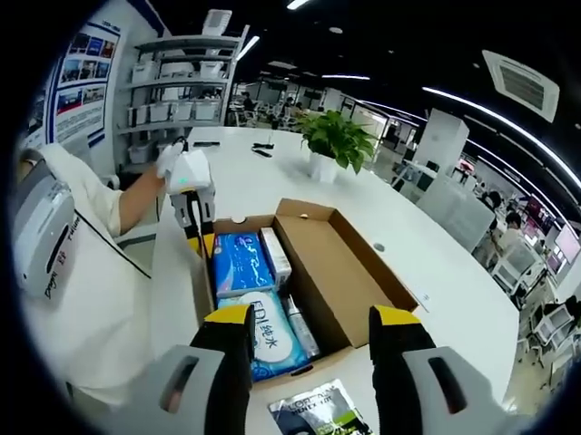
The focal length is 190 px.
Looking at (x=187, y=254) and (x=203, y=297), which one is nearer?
(x=203, y=297)

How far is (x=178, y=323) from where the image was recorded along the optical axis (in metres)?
0.233

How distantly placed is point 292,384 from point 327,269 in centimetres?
20.7

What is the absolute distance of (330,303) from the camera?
256mm

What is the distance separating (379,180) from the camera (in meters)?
1.175

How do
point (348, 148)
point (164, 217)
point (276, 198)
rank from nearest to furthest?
point (164, 217) < point (276, 198) < point (348, 148)

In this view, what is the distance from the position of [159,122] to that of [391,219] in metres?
2.608

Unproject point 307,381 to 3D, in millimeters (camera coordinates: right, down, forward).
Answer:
(2, 248, 217)

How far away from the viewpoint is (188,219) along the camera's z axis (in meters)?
0.288

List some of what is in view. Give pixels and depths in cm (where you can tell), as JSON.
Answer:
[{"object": "white table", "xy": [427, 272], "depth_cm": 51.1}, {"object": "tissue pack", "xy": [270, 333], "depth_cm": 21.9}, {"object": "slim carton", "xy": [275, 256], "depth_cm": 34.0}, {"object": "dark pouch", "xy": [318, 412]}, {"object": "shoe box", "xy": [310, 272], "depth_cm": 29.4}, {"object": "blue pack", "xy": [241, 261], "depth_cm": 31.6}]

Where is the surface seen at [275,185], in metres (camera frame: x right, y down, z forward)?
(-0.116, -0.139, 0.722)

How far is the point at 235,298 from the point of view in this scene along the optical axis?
25.9 cm

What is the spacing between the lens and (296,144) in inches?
54.28

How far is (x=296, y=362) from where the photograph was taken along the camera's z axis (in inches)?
7.88

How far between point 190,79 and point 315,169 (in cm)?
191.7

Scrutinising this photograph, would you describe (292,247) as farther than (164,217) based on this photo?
No

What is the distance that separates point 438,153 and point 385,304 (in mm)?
5536

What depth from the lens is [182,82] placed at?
4.480 feet
